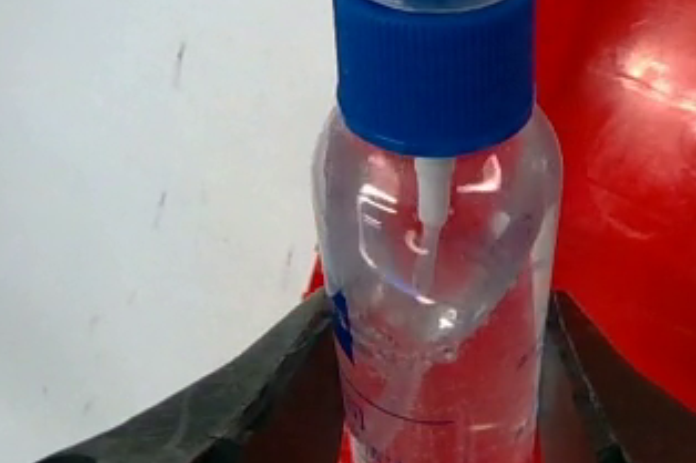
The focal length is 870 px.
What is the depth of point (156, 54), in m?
0.328
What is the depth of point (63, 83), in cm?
35.3
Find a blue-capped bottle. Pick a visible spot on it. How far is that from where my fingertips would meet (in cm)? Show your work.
Where the fingertips would meet: pixel (441, 309), depth: about 14.9 cm
Blue-capped bottle: pixel (439, 153), depth: about 10.6 cm
Forward = object depth - fingertip depth = 10.6 - 14.9 = -4.3 cm
Right of the fingertips: about 0.1 cm
Down from the fingertips: about -2.4 cm
Straight-line distance = sqrt(forward^2 + right^2 + down^2) = sqrt((-4.3)^2 + 0.1^2 + (-2.4)^2) = 4.9 cm
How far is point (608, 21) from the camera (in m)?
0.240
